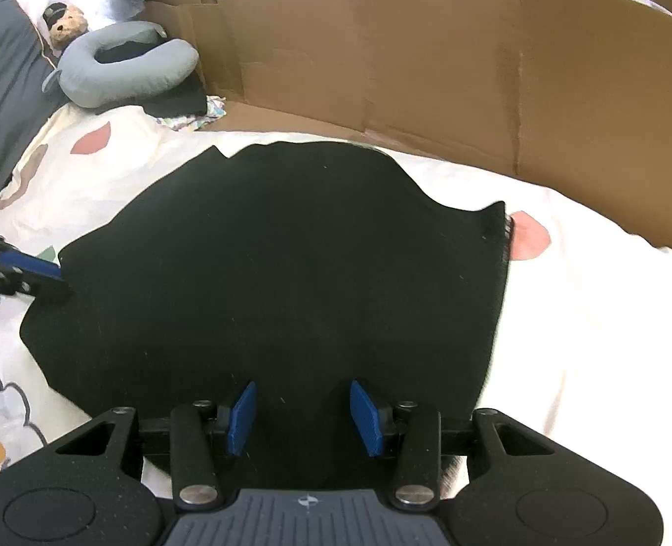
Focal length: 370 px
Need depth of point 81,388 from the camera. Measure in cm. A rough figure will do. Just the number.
18
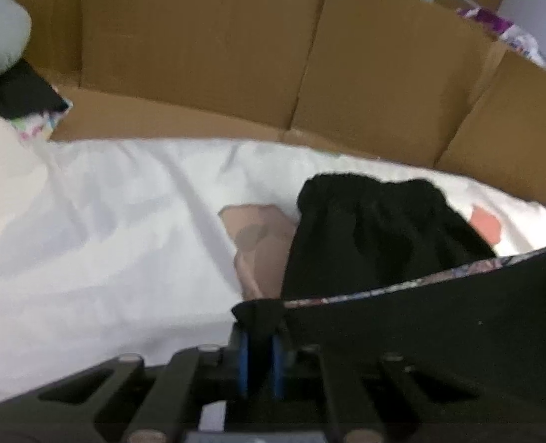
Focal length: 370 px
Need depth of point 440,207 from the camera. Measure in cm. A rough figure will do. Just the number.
31
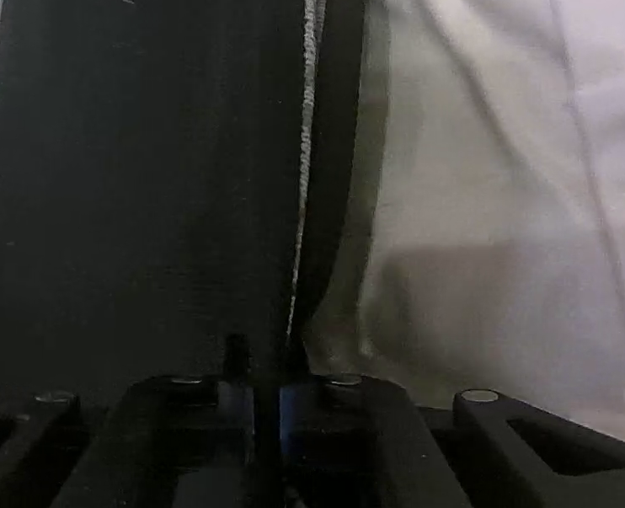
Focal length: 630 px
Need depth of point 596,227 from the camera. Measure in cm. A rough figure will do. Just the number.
13
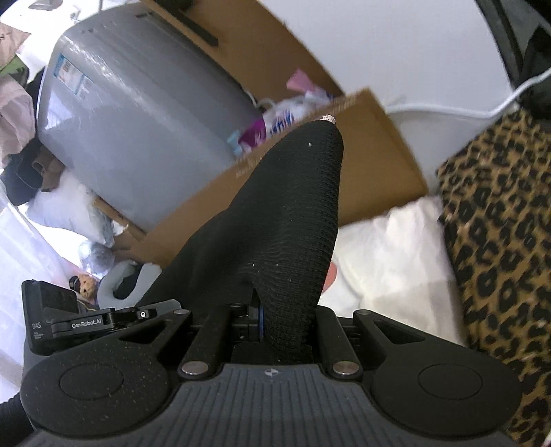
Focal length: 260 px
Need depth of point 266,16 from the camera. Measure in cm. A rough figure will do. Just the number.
44
